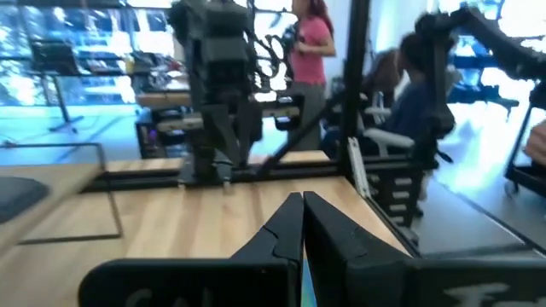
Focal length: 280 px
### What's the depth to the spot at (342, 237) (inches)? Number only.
2.7

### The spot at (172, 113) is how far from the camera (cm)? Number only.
32.8

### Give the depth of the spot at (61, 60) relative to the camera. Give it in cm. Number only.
349.1

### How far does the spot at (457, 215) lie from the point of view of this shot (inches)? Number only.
81.5

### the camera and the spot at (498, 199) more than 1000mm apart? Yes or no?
Yes.

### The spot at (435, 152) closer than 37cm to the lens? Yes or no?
No.

